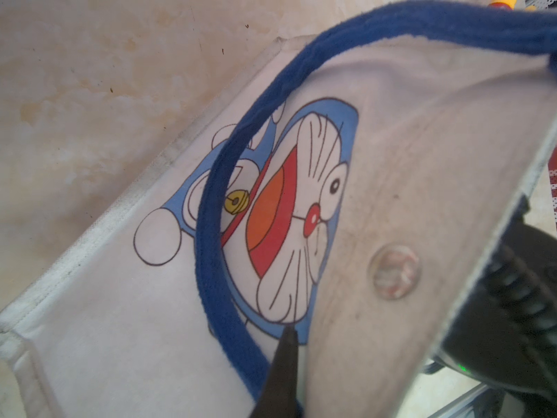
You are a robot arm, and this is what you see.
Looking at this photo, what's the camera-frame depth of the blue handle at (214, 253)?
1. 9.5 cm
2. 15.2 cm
2
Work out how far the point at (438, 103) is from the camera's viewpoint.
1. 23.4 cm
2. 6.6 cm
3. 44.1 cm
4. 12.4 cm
2
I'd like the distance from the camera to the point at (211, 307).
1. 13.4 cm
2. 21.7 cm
1
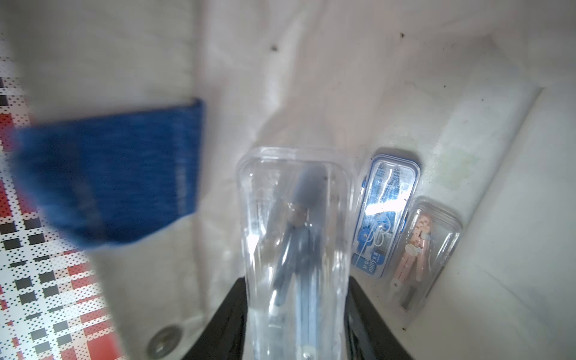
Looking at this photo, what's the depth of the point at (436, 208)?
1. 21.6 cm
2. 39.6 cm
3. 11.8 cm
1
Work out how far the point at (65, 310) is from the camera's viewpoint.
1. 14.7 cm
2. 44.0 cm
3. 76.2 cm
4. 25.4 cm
2
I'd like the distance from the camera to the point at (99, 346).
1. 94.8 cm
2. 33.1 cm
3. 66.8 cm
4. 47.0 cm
4
